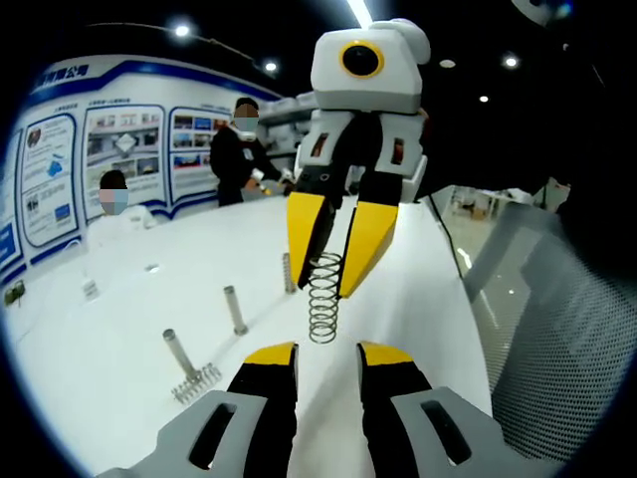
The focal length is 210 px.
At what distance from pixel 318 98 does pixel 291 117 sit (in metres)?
2.791

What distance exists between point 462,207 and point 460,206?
2.20 inches

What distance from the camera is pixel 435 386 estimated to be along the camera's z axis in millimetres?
133

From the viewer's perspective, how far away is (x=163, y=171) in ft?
5.196

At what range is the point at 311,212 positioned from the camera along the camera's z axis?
104 mm

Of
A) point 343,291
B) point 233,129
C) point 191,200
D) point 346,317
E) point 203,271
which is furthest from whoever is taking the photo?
point 191,200

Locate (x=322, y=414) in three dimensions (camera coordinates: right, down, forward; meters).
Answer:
(0.000, 0.128, 0.121)

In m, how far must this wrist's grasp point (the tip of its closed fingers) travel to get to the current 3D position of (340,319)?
0.126

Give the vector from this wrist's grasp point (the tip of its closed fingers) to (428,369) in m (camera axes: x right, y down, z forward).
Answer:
(0.094, 0.057, 0.037)

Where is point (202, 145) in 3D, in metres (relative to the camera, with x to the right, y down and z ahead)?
(-1.384, -1.130, 1.941)

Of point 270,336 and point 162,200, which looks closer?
point 270,336

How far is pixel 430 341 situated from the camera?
18.9 centimetres

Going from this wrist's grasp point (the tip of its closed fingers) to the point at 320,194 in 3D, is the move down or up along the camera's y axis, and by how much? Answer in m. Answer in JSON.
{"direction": "up", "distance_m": 0.084}

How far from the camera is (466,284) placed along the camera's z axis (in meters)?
0.297

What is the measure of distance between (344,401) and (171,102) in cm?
259.0

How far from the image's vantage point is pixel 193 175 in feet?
6.357

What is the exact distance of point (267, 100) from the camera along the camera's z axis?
8.798 ft

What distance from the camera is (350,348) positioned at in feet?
0.629

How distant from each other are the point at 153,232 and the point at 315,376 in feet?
2.888

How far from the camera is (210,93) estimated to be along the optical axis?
1775mm

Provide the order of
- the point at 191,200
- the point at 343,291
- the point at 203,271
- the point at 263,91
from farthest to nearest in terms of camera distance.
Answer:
the point at 263,91, the point at 191,200, the point at 203,271, the point at 343,291

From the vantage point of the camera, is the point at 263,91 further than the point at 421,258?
Yes

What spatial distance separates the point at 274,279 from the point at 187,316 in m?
0.151

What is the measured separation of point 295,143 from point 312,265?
272.7 cm

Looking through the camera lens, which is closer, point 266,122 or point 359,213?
point 359,213

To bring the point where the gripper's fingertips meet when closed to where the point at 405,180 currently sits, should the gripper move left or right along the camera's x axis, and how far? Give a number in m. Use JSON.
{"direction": "right", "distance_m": 0.040}

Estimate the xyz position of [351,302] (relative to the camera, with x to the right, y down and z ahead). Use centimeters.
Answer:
(3.7, 7.6, 26.9)
